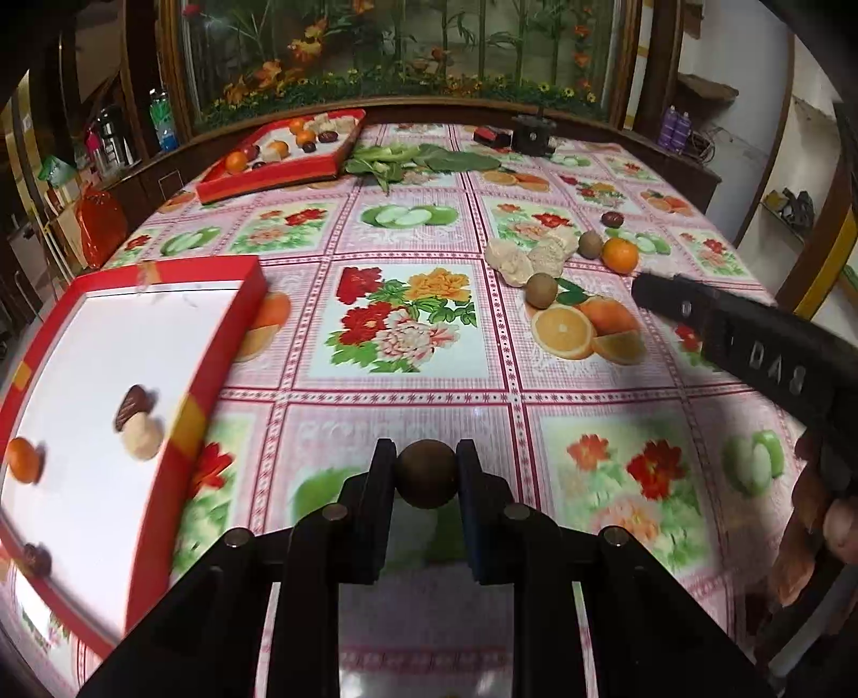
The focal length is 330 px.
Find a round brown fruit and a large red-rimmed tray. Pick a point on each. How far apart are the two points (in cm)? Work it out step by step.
Round brown fruit: pixel (540, 291), depth ≈ 19.6 cm
Large red-rimmed tray: pixel (159, 326), depth ≈ 18.9 cm
Offset across the image ≈ 27.4 cm
Depth offset = 19.6 - 18.9 = 0.7 cm
Distance = sqrt(offset across the image^2 + depth offset^2) = sqrt(27.4^2 + 0.7^2) = 27.4 cm
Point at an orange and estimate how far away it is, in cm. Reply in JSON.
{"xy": [618, 253], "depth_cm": 22.7}
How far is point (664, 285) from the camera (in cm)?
11.4
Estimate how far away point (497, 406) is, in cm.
16.3
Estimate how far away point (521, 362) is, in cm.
18.0
